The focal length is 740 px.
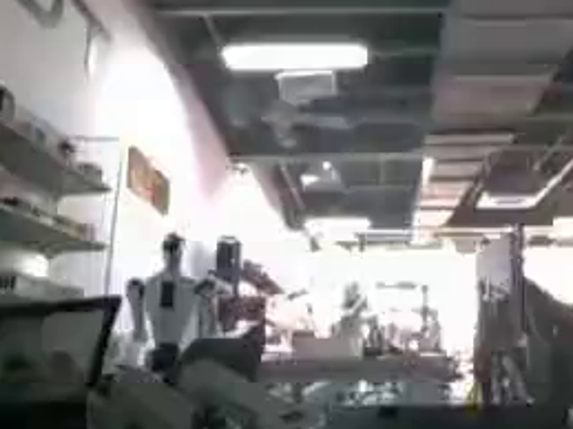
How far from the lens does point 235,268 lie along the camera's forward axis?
0.693m

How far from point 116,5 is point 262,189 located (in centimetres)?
30.2

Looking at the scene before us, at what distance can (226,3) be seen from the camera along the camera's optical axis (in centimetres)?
53.7

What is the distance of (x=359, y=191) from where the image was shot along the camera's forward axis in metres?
0.727

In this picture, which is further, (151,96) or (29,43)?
(151,96)

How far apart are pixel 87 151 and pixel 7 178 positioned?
0.114 metres

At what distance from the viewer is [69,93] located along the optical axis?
1.348ft

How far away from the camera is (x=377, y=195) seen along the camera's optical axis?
720 millimetres

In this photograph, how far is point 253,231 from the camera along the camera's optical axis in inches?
28.94

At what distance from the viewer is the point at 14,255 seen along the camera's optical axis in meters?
0.335

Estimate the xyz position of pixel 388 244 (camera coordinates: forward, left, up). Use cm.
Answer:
(70.8, -10.0, -2.9)

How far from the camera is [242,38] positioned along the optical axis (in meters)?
0.557

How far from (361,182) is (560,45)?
28.0cm

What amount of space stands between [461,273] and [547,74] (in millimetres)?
219

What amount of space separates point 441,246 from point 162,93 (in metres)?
0.296

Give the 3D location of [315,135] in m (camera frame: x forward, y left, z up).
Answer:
(0.724, -0.030, 0.078)

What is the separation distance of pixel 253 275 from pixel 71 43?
1.080ft

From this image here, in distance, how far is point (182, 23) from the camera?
0.611 m

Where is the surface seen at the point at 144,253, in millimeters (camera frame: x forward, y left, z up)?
(526, 95, -26)

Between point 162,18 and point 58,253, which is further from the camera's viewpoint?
point 162,18
